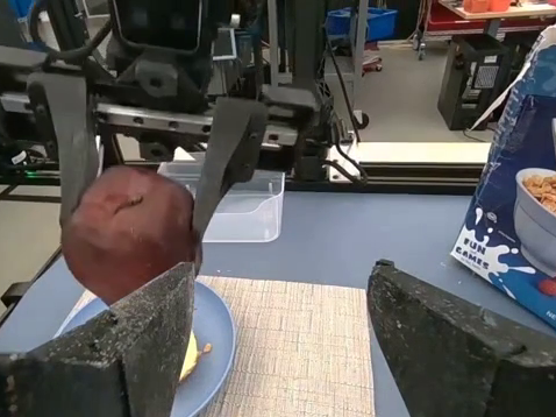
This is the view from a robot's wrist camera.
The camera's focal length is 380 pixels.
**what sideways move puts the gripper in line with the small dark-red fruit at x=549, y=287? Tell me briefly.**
29.7 cm right to line up with the small dark-red fruit at x=549, y=287.

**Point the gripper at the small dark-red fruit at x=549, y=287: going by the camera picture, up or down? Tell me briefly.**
I'd say down.

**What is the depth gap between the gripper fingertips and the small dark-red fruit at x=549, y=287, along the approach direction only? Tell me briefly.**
Approximately 22.4 cm.

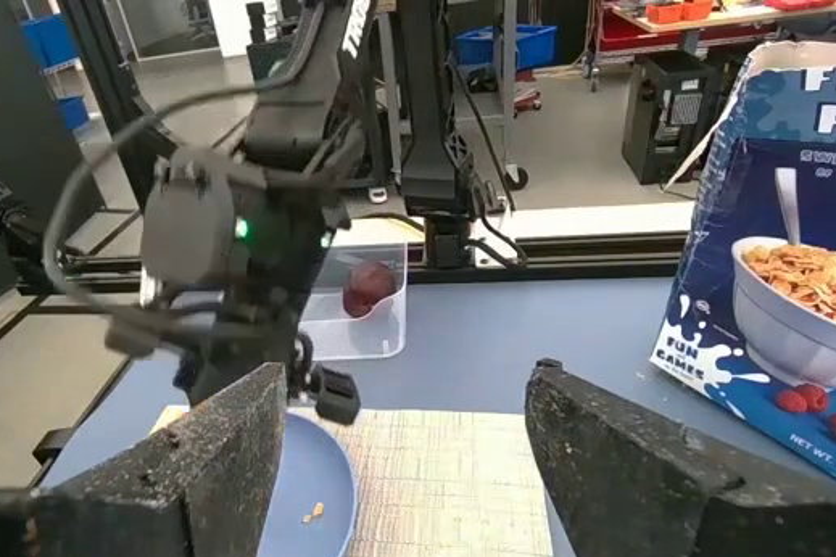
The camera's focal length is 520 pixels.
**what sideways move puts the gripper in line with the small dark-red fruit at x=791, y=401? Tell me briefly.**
30.3 cm right to line up with the small dark-red fruit at x=791, y=401.

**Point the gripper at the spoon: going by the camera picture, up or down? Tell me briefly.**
I'd say up.

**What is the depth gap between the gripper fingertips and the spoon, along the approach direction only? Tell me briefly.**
Approximately 24.4 cm.

